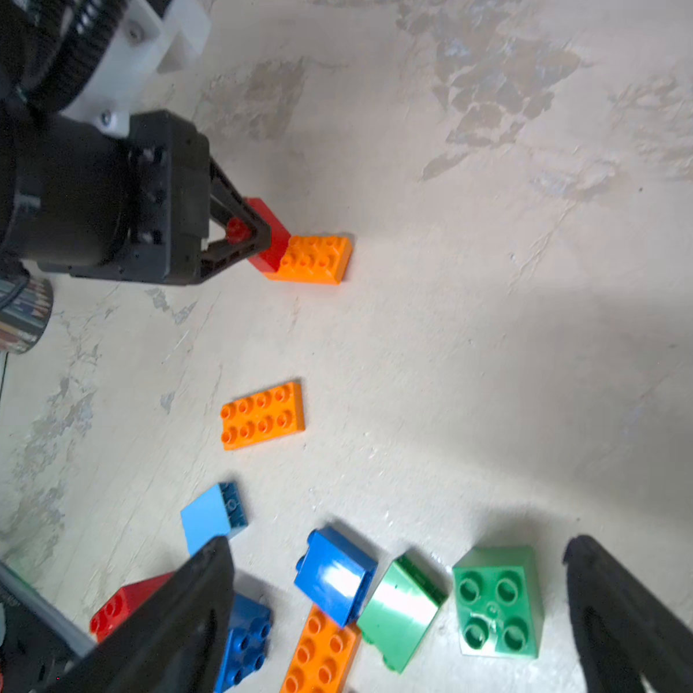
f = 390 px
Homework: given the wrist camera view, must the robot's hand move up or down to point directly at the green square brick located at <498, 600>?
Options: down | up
down
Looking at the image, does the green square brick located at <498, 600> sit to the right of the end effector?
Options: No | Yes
Yes
